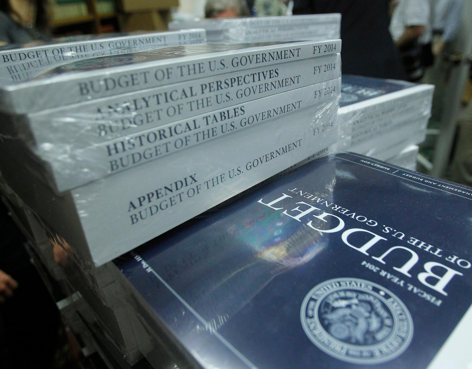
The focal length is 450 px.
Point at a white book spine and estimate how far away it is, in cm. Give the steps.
Position in the image: (151, 72)
Endpoints: (0, 99), (340, 42)
Apparent size = √((340 - 0)² + (99 - 42)²) = 345 px
Actual size ≈ 22.1 cm
Distance = focal length × actual size / apparent size = 450 × 22.1 / 345 = 28.8 cm
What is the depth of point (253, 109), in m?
0.347
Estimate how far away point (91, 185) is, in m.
0.286
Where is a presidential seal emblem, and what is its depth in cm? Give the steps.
Position in the image: (356, 321)
Endpoints: (301, 305), (412, 336)
Apparent size = √((412 - 301)² + (336 - 305)²) = 115 px
Actual size ≈ 6.8 cm
Distance = focal length × actual size / apparent size = 450 × 6.8 / 115 = 26.6 cm
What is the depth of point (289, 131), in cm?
38.4
